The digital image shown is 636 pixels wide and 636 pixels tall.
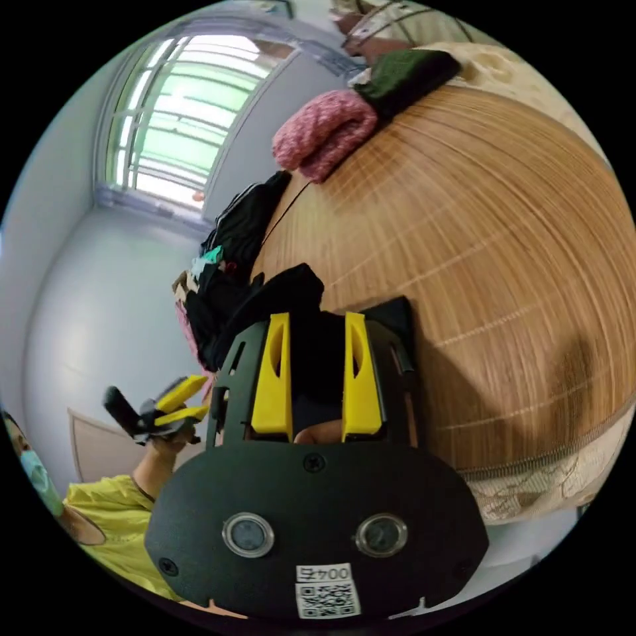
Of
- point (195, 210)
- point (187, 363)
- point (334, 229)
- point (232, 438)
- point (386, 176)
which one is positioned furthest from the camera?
point (195, 210)

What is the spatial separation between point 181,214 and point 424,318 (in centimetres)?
323.5

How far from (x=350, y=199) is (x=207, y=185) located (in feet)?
8.301

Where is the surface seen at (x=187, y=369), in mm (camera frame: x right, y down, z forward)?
(-1490, 519, 1767)

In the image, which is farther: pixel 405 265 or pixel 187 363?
pixel 187 363

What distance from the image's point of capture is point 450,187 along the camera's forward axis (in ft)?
0.517

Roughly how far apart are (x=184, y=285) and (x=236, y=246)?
0.482 metres

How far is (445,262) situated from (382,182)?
218 millimetres

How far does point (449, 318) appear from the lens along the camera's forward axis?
0.476 ft

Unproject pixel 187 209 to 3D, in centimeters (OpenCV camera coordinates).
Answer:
(-199.0, -173.3, 208.5)

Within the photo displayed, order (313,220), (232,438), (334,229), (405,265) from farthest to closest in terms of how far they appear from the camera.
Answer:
(313,220)
(334,229)
(405,265)
(232,438)

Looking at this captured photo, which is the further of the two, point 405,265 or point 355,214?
point 355,214

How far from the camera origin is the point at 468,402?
11.1 cm

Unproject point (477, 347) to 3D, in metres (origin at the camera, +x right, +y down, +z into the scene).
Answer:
(0.131, 0.020, 0.118)

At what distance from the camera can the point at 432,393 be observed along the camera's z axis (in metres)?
0.139

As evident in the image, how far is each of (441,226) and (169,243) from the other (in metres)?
3.181

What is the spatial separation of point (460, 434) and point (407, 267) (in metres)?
0.179

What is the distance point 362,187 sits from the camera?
1.013ft

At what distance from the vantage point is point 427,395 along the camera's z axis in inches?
5.59

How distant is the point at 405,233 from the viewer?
0.207 m

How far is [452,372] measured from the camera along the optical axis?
130mm

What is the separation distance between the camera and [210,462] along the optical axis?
4.2 centimetres

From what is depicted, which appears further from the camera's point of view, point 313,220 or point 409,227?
point 313,220
